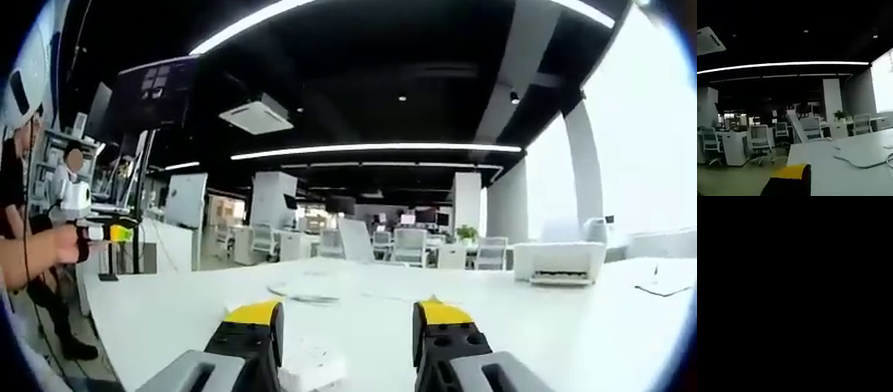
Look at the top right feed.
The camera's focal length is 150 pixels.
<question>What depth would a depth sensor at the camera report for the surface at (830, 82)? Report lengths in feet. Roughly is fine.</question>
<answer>19 feet</answer>
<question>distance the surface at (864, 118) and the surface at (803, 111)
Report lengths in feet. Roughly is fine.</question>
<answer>10 feet</answer>
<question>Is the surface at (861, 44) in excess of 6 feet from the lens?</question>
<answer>Yes</answer>
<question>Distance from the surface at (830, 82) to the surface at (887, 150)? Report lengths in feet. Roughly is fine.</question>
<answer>18 feet</answer>
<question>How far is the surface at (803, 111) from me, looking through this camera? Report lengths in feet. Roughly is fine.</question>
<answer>19 feet</answer>
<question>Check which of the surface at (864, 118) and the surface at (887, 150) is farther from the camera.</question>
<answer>The surface at (864, 118)</answer>
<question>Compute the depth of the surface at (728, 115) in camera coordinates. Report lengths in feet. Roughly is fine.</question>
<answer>18 feet</answer>
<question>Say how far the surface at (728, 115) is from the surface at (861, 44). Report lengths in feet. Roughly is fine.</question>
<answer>17 feet</answer>
